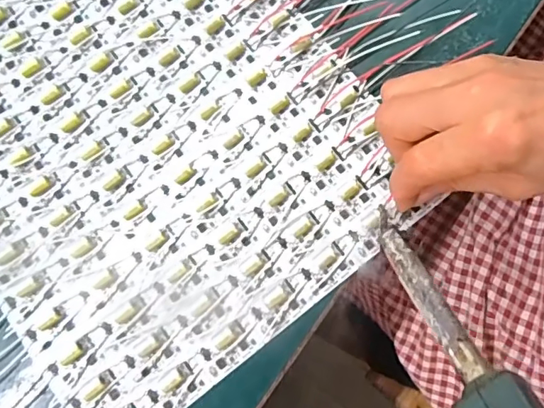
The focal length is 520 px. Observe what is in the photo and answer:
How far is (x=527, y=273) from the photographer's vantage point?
36.5cm

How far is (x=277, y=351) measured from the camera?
0.293 metres

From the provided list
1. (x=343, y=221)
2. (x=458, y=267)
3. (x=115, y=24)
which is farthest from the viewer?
(x=458, y=267)

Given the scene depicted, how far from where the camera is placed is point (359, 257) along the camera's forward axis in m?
0.295

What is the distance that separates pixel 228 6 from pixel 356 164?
0.131m

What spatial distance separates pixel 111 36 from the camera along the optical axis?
0.329 m

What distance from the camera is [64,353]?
296 mm

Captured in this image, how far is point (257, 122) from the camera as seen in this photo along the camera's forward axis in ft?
1.027

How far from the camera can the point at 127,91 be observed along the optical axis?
319 mm

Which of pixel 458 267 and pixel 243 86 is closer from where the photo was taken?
pixel 243 86

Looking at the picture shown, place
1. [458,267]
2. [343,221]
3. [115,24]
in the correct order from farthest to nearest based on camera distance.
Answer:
[458,267]
[115,24]
[343,221]

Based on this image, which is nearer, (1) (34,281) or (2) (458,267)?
(1) (34,281)

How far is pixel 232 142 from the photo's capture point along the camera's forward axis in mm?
306

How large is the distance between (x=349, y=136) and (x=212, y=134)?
0.082 metres

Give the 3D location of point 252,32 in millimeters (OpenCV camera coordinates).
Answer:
(-12, -108, 322)

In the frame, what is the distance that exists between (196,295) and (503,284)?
217 mm

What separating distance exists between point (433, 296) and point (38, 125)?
24.8 cm

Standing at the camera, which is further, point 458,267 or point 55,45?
point 458,267

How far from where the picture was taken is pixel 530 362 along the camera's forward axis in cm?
34.5

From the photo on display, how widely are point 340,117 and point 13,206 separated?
0.198m

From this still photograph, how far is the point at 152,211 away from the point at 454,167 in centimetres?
17.3

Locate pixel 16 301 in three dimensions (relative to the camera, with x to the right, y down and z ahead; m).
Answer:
(-0.141, 0.053, 0.305)

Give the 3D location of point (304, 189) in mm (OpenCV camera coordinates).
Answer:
(20, -9, 304)
